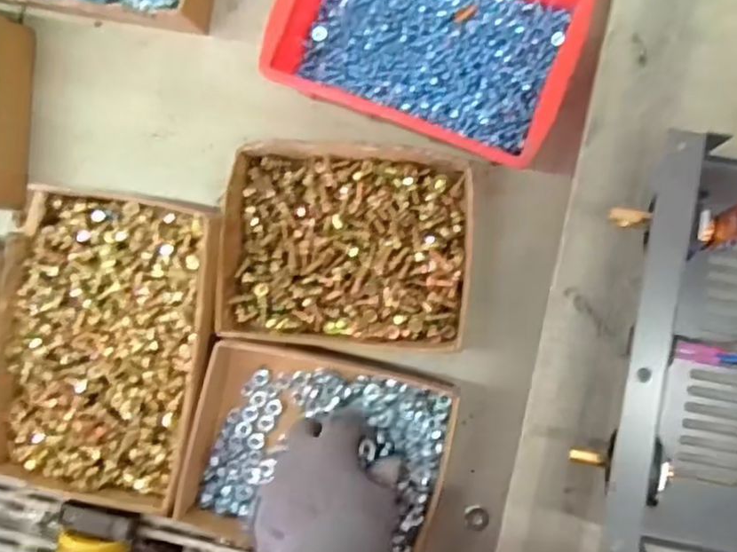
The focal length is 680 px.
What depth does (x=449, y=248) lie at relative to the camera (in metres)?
0.481

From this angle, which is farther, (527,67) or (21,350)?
(21,350)

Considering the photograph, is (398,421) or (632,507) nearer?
(632,507)

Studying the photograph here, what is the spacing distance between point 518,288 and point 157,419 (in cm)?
27.9

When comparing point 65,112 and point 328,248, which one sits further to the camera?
point 65,112

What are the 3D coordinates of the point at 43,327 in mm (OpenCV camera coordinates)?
(-233, 37, 517)

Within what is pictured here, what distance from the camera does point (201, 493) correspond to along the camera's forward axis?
0.510m

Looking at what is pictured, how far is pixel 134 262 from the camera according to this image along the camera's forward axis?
19.69 inches

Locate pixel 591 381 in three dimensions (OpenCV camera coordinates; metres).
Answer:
(0.138, 0.065, 0.405)

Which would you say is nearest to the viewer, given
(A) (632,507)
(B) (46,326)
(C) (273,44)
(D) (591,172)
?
(A) (632,507)

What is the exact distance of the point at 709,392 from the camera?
0.393 meters

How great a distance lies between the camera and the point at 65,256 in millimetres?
514

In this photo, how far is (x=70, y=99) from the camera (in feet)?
1.849

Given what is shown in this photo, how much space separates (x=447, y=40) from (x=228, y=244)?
21.6cm

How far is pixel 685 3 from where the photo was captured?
39.8 cm

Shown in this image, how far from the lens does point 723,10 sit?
393 millimetres

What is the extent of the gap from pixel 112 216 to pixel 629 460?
384 millimetres

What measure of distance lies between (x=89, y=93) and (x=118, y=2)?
0.287 ft

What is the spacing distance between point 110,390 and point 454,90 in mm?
329

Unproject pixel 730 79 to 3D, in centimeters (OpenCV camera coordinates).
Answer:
(22.1, -12.1, 39.2)

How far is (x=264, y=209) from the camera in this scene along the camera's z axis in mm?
510

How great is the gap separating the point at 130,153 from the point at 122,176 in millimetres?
20

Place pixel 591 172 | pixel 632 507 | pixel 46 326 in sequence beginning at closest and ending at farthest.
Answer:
1. pixel 632 507
2. pixel 591 172
3. pixel 46 326
